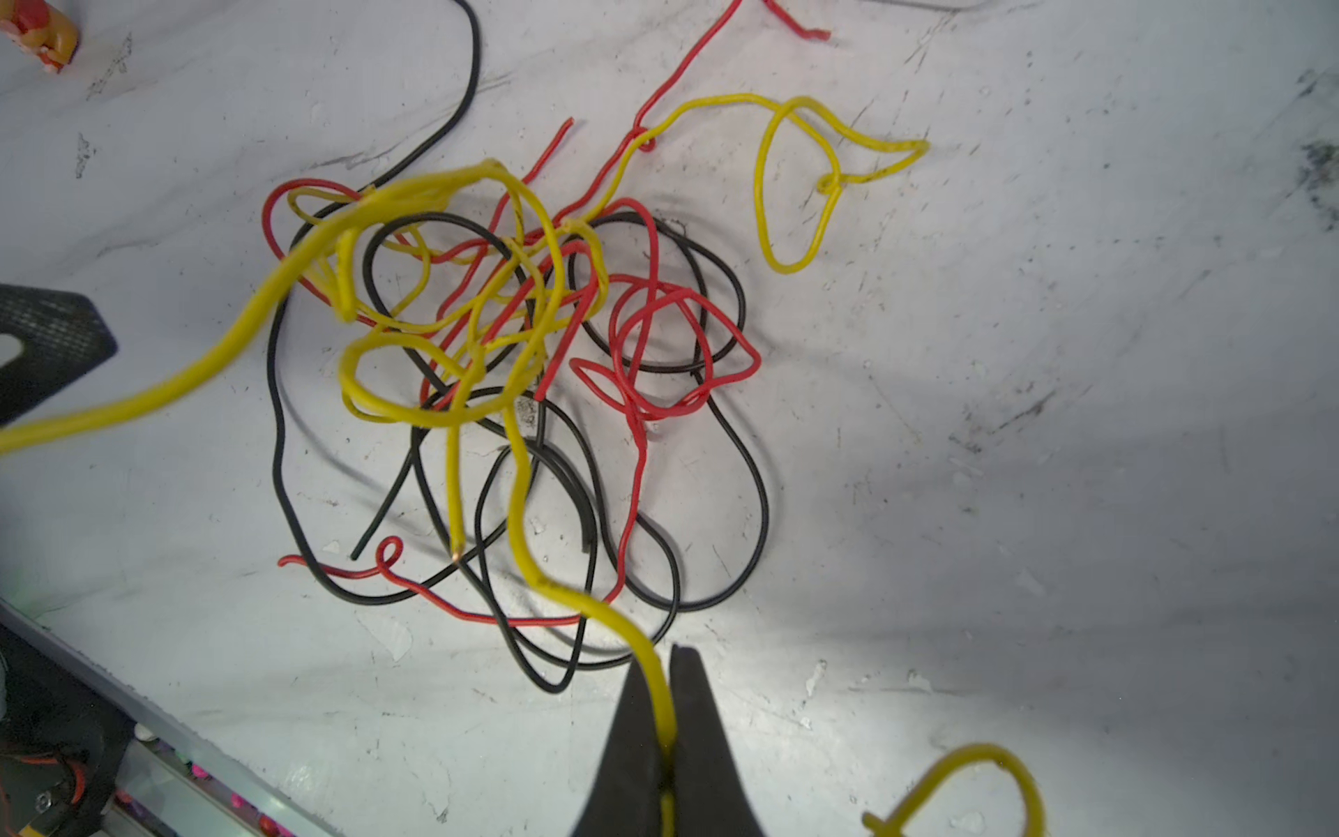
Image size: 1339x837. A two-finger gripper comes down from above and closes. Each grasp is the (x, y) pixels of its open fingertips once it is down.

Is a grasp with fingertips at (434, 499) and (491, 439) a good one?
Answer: No

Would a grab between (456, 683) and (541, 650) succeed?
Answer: No

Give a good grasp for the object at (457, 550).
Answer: [[421, 527], [515, 545]]

